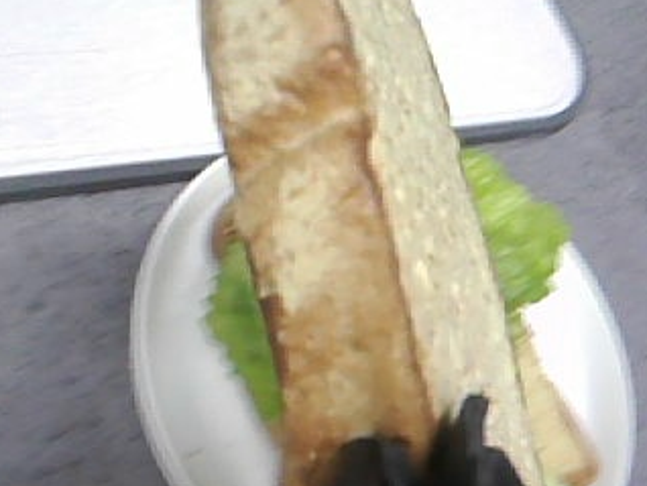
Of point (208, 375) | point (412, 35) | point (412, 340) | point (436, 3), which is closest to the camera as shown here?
point (412, 340)

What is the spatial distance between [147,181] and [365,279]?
9.59 inches

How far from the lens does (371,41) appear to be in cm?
13.0

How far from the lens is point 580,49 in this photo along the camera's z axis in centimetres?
48.3

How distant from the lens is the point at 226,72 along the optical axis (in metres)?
0.13

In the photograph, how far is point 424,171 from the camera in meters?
0.14

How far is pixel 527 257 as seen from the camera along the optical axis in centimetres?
33.6

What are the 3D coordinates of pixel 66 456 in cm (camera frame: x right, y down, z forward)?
(-7.4, 6.2, 29.7)

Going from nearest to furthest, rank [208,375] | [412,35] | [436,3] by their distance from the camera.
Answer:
[412,35] → [208,375] → [436,3]

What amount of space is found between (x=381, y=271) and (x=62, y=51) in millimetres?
272

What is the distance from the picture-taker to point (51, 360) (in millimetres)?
310

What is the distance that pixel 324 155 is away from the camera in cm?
12.0

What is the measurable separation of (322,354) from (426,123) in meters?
0.05

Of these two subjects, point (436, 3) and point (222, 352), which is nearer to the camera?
point (222, 352)

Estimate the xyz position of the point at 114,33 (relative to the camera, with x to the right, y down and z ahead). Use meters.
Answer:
(-0.074, -0.075, 0.374)

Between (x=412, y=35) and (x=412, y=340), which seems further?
(x=412, y=35)

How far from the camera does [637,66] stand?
0.50 metres

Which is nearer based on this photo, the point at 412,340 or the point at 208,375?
the point at 412,340

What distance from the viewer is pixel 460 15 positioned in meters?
0.45

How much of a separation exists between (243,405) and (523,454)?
0.542 ft

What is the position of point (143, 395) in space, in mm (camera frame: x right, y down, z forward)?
(-51, 44, 290)

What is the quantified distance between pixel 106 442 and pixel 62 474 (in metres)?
0.02
